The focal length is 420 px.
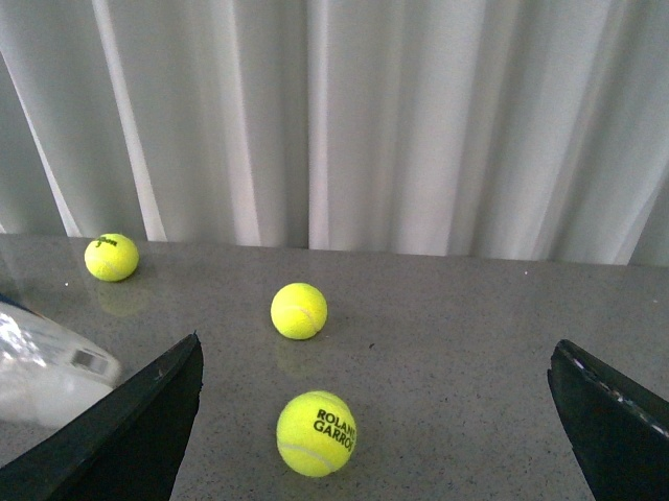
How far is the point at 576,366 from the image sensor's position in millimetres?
89

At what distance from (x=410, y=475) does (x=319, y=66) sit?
0.501 meters

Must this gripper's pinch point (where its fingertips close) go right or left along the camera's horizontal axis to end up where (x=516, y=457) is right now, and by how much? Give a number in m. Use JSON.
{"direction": "right", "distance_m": 0.161}

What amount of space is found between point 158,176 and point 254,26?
0.892ft

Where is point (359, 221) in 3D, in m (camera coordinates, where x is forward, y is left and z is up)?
(0.703, -0.040, 0.057)

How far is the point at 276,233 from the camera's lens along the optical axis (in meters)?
0.716

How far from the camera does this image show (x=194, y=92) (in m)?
0.610

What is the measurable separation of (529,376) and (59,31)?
755mm

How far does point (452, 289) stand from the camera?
2.058ft

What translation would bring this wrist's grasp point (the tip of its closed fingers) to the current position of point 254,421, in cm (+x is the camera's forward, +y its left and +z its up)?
(30.8, 8.7, -14.1)

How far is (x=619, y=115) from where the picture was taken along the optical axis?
0.610m

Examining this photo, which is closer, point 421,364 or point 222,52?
point 421,364

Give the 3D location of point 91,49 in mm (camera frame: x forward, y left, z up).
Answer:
(577, 341, 289)

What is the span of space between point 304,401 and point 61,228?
62.8 centimetres

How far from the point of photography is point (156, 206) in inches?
26.56

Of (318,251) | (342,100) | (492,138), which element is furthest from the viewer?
(318,251)

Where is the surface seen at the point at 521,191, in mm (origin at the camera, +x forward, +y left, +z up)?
(662, -297, 103)

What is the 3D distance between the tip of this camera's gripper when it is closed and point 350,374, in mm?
385

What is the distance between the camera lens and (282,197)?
686 millimetres

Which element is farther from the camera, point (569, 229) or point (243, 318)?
point (569, 229)

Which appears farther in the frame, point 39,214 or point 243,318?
point 39,214

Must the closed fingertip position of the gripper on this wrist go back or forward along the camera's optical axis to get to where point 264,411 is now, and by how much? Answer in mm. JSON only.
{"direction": "forward", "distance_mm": 318}

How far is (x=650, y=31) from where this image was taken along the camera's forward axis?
54.2cm

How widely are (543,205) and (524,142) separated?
0.104 meters

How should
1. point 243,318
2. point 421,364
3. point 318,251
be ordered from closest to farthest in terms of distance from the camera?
point 421,364 → point 243,318 → point 318,251

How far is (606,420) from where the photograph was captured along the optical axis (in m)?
0.080

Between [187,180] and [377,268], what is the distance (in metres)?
0.343
